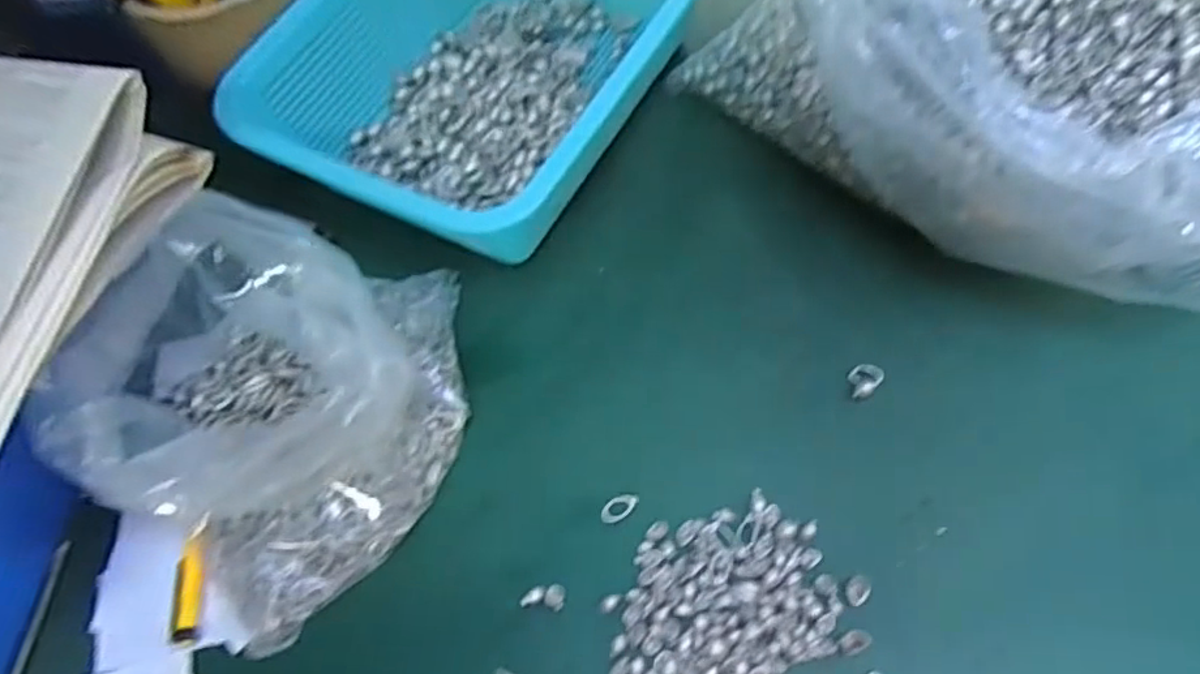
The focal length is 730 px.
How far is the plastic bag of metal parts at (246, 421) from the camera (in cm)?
33.8
